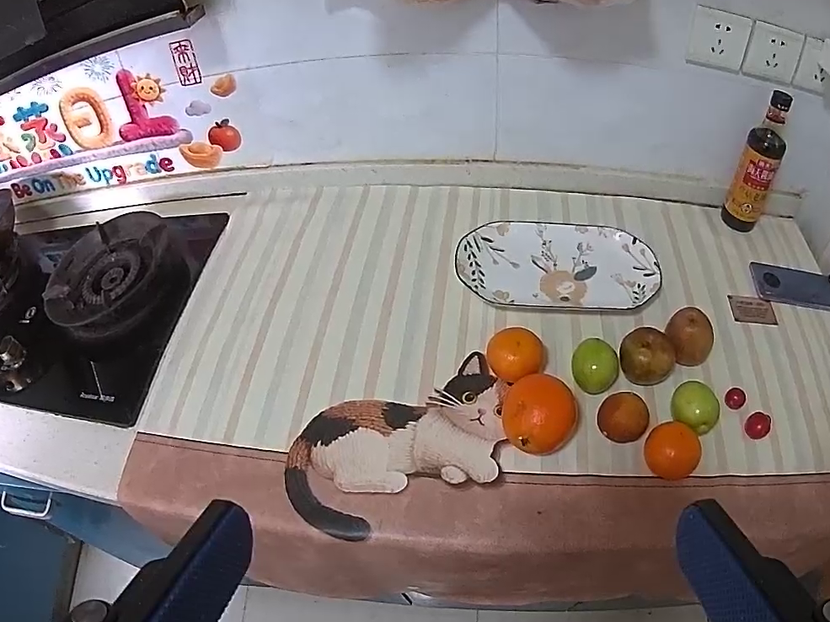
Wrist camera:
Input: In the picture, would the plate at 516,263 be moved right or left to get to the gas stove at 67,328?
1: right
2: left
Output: 2
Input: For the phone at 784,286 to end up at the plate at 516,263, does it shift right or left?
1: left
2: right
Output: 1
